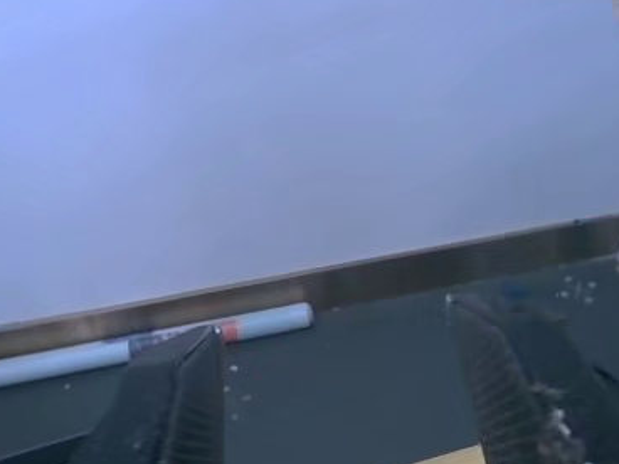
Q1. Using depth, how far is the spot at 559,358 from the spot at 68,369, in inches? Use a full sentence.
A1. The straight-line distance between the spot at 559,358 and the spot at 68,369 is 46.9 inches.

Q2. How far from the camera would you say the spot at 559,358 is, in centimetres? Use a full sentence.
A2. The spot at 559,358 sits 7.7 centimetres from the camera.

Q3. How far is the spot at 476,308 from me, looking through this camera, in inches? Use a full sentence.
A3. Measured from the camera, the spot at 476,308 is 3.7 inches away.

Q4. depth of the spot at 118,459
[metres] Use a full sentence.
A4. The distance from the camera to the spot at 118,459 is 0.066 metres.

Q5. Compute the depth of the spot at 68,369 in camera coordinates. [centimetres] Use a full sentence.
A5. Looking through the camera, the spot at 68,369 is about 115.1 centimetres away.

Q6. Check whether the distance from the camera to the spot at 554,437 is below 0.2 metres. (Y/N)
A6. Y

